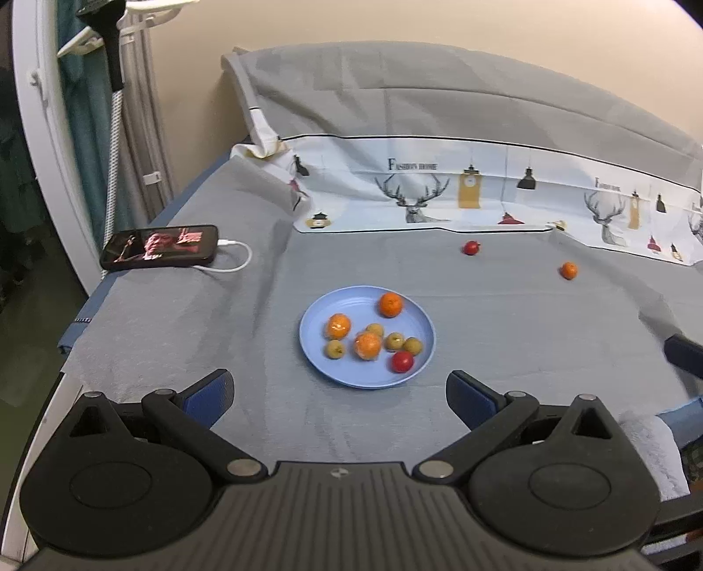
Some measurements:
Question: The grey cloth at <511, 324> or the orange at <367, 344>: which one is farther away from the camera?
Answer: Looks like the grey cloth.

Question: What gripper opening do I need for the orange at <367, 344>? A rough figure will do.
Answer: roughly 0.04 meters

